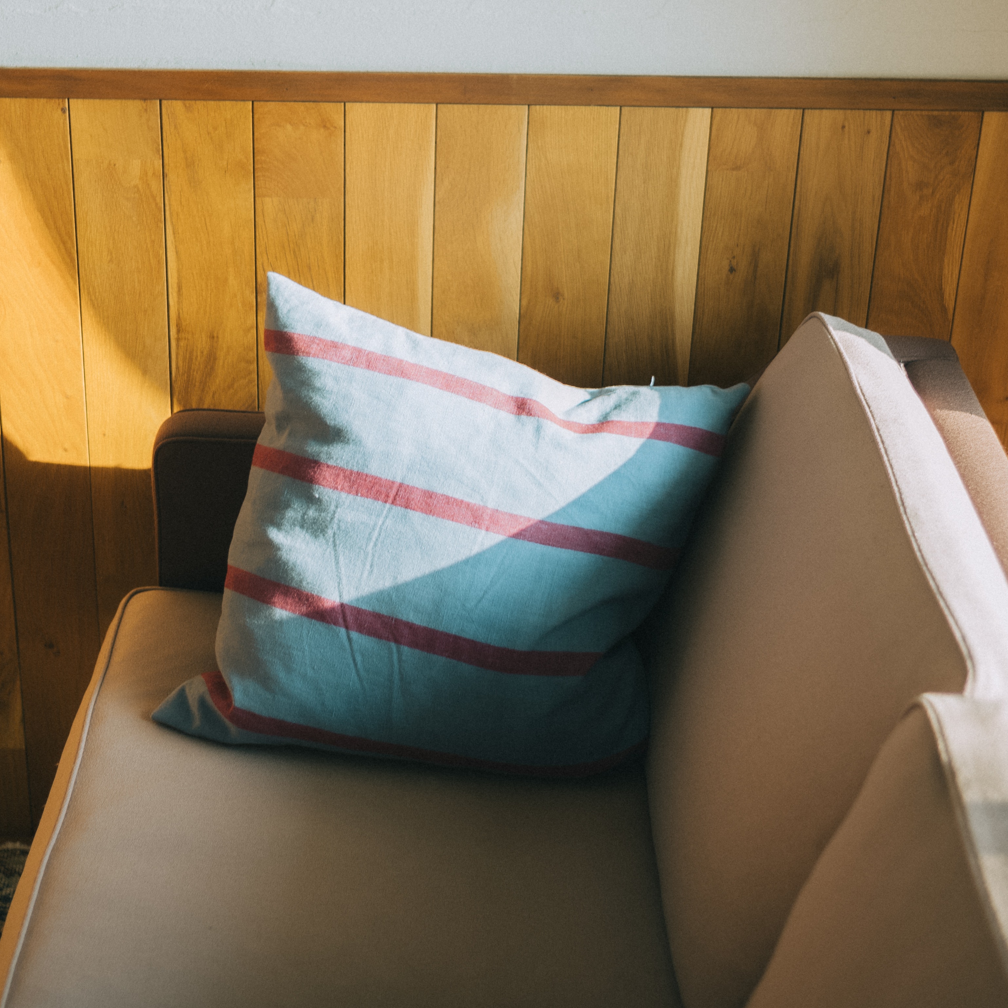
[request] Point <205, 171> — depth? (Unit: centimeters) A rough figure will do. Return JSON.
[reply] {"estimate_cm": 160}
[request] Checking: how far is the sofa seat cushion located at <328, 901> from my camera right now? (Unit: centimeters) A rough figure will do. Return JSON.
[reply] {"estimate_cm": 120}
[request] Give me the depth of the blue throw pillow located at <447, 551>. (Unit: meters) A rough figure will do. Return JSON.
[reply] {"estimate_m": 1.29}
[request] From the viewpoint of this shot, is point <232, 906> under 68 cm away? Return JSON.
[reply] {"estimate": false}
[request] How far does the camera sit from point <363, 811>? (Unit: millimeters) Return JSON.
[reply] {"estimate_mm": 1286}
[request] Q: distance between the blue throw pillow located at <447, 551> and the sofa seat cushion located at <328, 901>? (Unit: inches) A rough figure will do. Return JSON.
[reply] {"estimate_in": 12}
